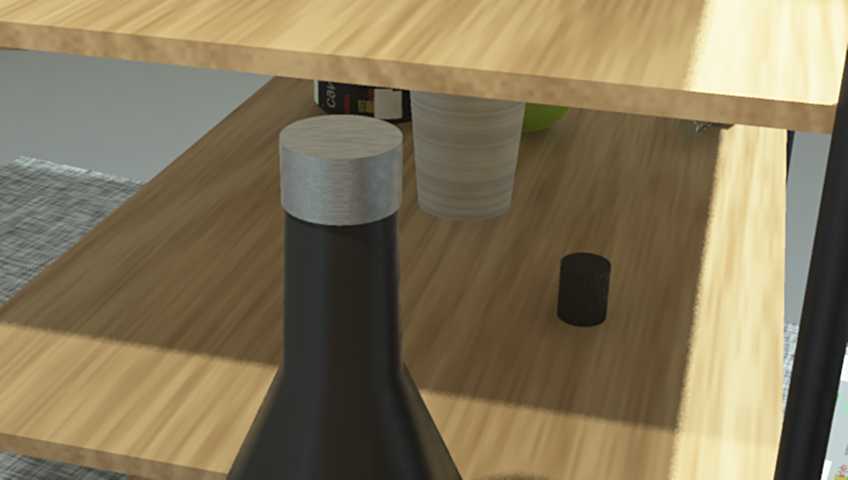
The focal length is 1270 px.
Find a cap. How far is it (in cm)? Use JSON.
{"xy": [583, 289], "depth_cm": 51.2}
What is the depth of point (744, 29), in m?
0.38
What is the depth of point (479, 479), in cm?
42.5
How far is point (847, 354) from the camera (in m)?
0.74
